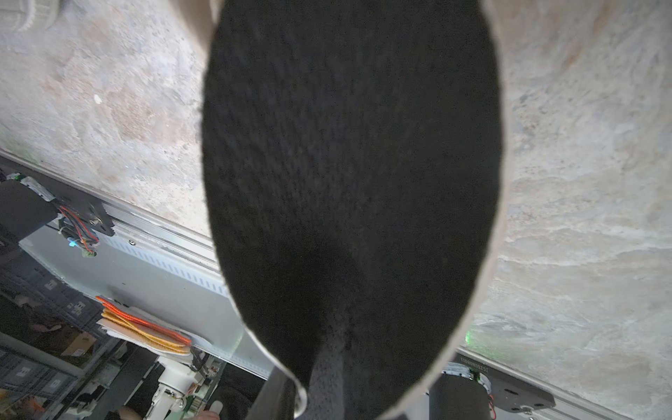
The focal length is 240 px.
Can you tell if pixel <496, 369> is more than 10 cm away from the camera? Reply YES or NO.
YES.
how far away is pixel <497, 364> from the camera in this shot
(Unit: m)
Approximately 0.259 m.
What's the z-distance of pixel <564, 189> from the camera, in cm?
It's about 13.7 cm away.
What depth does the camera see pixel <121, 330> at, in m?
Looks like 0.563 m.
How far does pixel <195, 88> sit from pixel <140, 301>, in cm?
That's roughly 57.3 cm.
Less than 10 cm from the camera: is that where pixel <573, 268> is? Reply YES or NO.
NO.
